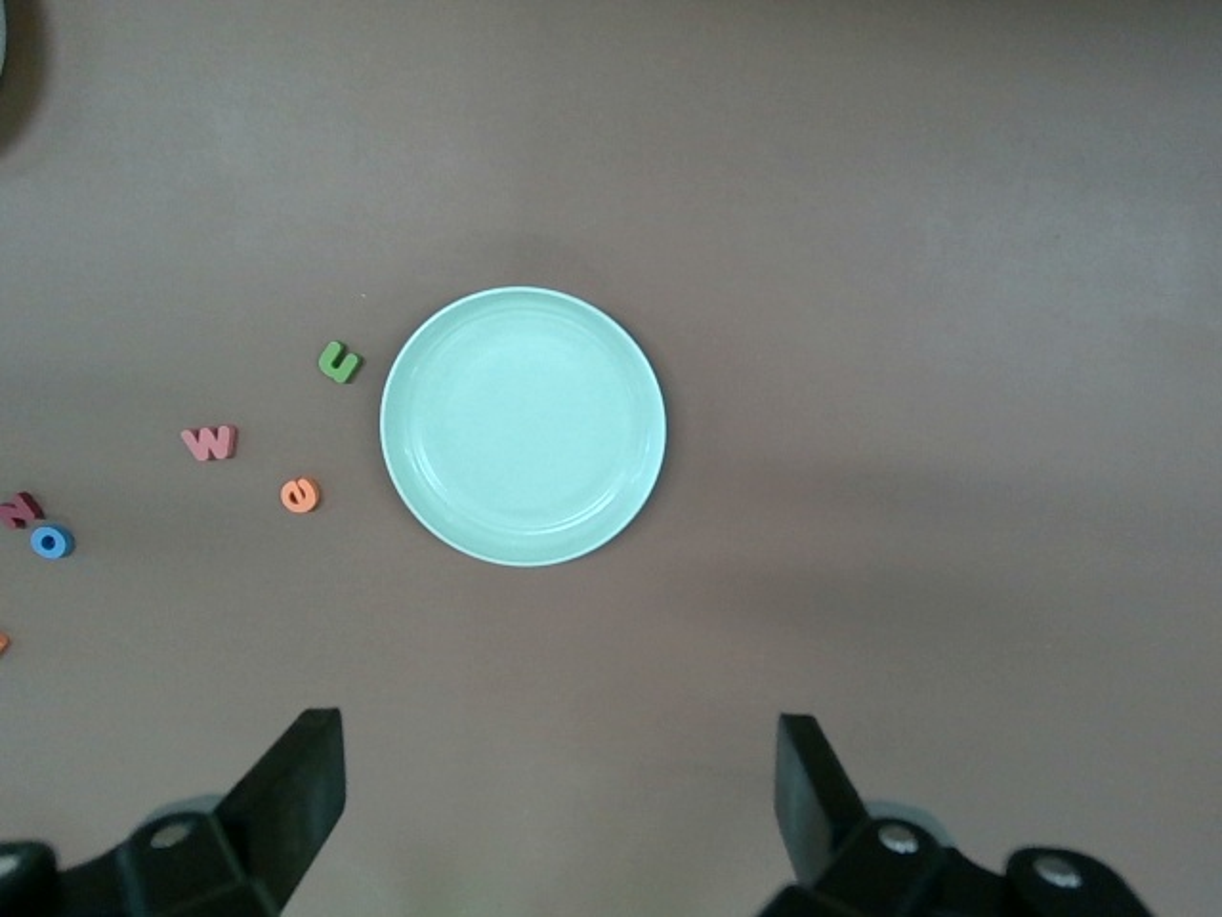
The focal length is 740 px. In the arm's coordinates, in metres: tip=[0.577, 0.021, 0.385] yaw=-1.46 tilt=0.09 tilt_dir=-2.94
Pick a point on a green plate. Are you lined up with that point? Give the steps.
Green plate: pixel (524, 426)
Going straight down, the gripper lands at: (591, 439)
Error right in the image ≈ -0.048 m
Error up in the image ≈ 0.009 m
Image right, in the arm's axes = (cos(yaw), sin(yaw)) = (cos(-1.46), sin(-1.46)) = (0.111, -0.994)
Image up, in the arm's axes = (-sin(yaw), cos(yaw)) = (0.994, 0.111)
Move = error right · image right + error up · image up = -0.048 · (0.111, -0.994) + 0.009 · (0.994, 0.111) = (0.004, 0.049) m
Goal = tip + move = (0.577, 0.021) + (0.004, 0.049) = (0.581, 0.070) m
Distance to move = √(0.004² + 0.049²) = 0.049 m
Lined up (within 0.02 m)? 0.049 ≥ 0.02, so no
